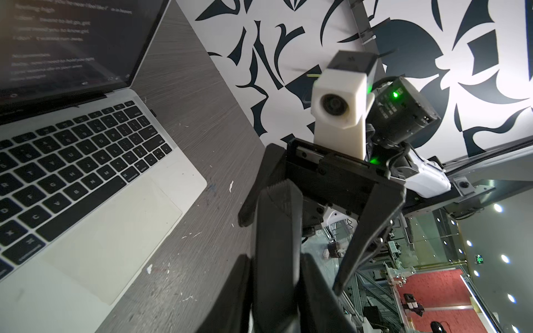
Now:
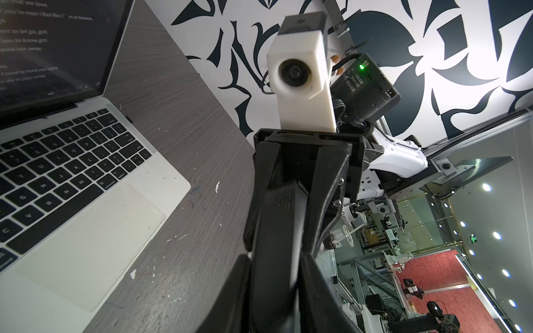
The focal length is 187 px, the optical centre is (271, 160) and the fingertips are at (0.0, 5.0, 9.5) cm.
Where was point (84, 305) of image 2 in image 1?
[104, 297]
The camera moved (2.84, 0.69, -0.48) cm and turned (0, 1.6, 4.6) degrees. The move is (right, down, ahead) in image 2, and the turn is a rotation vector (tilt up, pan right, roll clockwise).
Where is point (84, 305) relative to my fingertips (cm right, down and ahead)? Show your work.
In image 1: (104, 297)
Lens distortion: small
With the camera's turn undone = (104, 297) rotated by (0, -1.6, -4.6) degrees = (106, 314)
Disparity in x = 106 - 84 = 22 px
Pixels from centre = 106 - 271 = -165 px
Depth = (focal length × move right - pixels from centre × move ahead) / disparity = (187 × 2.84 - (-165) × (-0.48)) / 22 = (531.08 - 79.2) / 22 = 451.88 / 22 = 20.5 cm
Right of the camera ≈ -20.6 cm
Down from the camera ≈ 15.0 cm
Offset = (right, down, depth) - fingertips = (-20.6, 15.0, 20.5) - (0.0, 5.0, 9.5) = (-20.6, 10.0, 11.0) cm
If I closed now, would that point be between the fingertips? no
